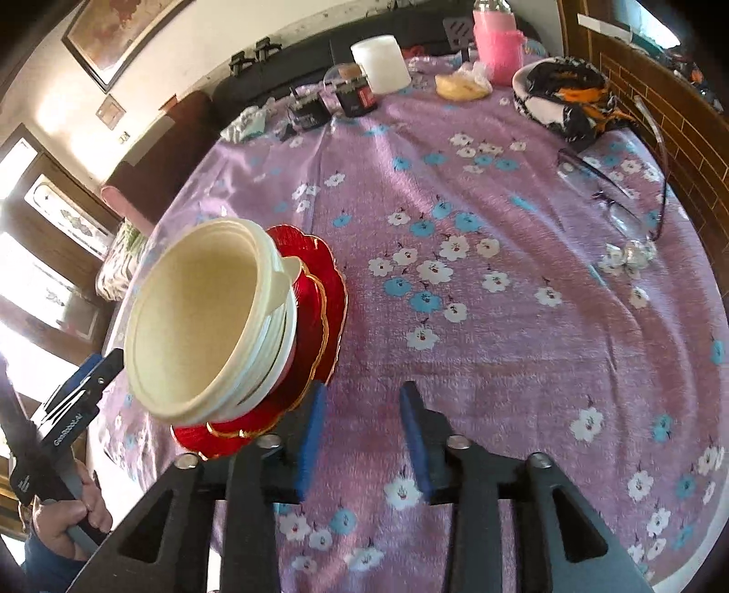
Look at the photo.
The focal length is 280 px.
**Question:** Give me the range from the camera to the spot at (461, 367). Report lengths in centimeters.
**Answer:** 17.9 cm.

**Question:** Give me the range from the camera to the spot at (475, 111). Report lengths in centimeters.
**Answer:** 28.6 cm.

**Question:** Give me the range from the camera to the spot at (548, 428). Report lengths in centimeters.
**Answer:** 14.0 cm.

